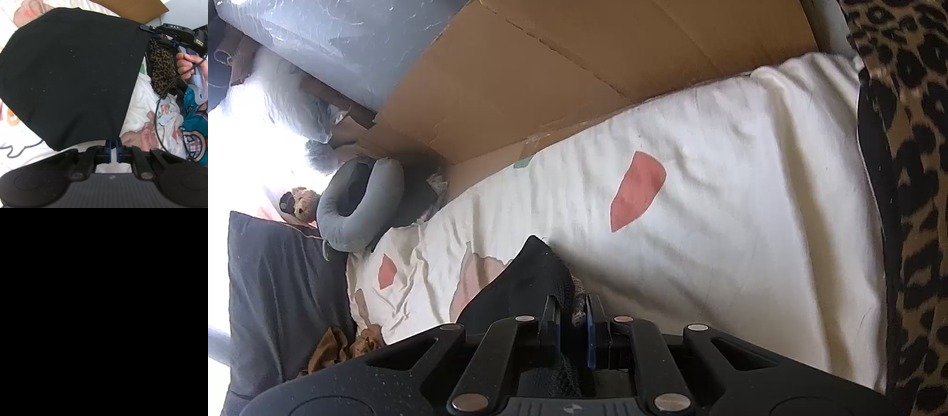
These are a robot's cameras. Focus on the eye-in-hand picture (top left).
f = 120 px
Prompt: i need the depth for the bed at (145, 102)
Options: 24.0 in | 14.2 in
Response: 14.2 in

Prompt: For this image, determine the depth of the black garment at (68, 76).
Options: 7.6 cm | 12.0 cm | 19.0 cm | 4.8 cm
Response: 19.0 cm

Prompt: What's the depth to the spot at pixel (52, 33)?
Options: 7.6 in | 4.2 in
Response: 7.6 in

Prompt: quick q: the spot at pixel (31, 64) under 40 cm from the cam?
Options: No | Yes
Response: Yes

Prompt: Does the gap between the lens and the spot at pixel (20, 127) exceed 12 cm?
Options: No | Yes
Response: Yes

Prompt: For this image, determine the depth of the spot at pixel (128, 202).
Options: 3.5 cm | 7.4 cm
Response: 3.5 cm

